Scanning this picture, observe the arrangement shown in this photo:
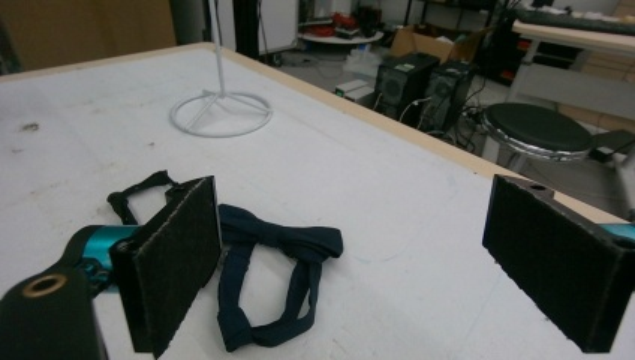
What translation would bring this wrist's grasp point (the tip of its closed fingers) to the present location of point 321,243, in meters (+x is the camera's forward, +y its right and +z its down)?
(0.132, -0.006, 0.039)

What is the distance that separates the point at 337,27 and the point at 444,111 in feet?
5.217

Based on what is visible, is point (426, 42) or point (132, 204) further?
point (426, 42)

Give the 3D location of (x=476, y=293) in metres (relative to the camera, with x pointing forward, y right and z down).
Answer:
(0.250, 0.123, 0.087)

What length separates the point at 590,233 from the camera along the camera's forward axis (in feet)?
0.213

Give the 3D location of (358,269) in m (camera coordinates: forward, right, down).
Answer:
(0.261, 0.033, 0.071)

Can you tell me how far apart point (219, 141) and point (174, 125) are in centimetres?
7.5

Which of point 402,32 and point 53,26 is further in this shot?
point 402,32

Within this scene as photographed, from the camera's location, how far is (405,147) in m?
0.412

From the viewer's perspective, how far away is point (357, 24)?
2864 millimetres

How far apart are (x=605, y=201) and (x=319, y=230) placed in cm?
166.7

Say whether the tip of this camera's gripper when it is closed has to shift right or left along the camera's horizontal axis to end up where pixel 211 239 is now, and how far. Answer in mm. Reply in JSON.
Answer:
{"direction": "left", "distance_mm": 39}

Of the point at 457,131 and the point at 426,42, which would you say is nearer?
the point at 457,131

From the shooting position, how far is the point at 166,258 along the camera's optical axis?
0.069 meters

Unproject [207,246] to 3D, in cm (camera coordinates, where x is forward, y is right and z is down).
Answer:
(8.8, -3.0, 1.8)

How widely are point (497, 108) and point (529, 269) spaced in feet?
3.806

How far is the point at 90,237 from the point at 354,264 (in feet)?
0.706

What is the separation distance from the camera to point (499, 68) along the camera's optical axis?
2413 mm

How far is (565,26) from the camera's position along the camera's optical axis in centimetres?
112.1

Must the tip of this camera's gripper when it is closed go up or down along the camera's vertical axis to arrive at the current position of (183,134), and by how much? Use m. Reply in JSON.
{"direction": "up", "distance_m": 0.066}

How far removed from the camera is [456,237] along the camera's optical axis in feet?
0.968

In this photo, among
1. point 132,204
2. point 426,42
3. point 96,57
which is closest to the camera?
point 132,204

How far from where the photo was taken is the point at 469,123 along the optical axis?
186.1 cm

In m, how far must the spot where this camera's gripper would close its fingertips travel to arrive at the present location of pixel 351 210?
0.204

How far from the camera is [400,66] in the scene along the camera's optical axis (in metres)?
1.557

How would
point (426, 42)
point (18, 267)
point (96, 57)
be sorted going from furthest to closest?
point (426, 42) > point (96, 57) > point (18, 267)

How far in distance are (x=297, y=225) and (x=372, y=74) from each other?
2.462m
